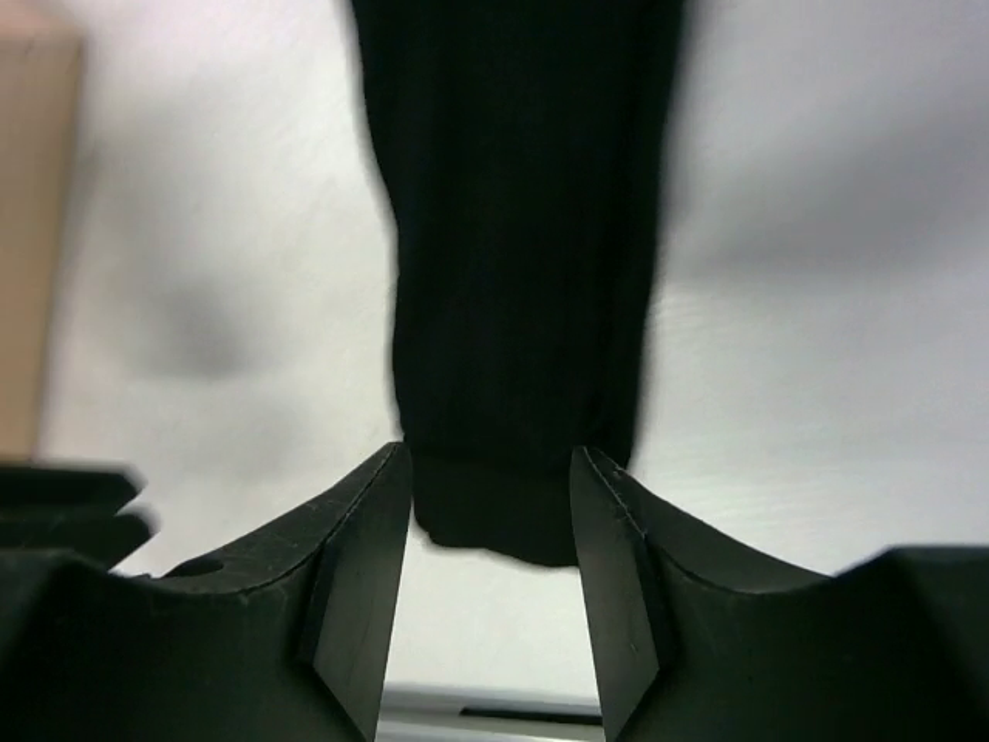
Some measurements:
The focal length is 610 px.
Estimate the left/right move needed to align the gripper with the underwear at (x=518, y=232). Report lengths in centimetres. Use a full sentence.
The lateral shift required before the jaws line up with the underwear at (x=518, y=232) is 1.2 cm right.
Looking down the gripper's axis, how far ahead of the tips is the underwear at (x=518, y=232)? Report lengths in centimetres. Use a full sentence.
Moving straight along its axis, the tool tip reaches the level of the underwear at (x=518, y=232) after 8.4 cm.
